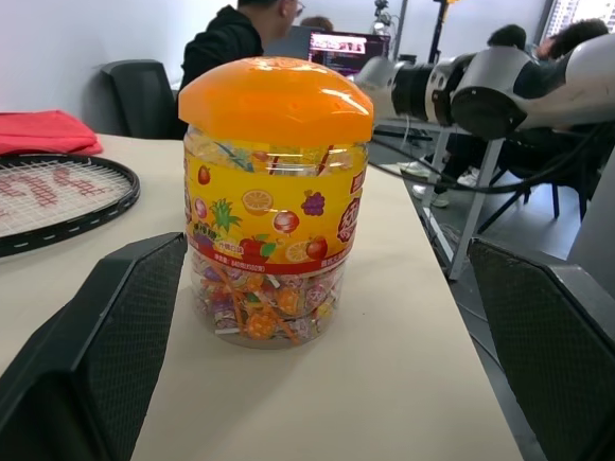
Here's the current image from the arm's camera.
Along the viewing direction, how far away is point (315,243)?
About 0.275 metres.
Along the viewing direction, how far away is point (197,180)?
About 0.284 metres.
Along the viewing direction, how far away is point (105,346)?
About 0.061 metres.
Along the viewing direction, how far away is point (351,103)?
About 0.250 metres.
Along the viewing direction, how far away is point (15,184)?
About 0.532 metres.
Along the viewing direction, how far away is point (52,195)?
About 0.517 metres.
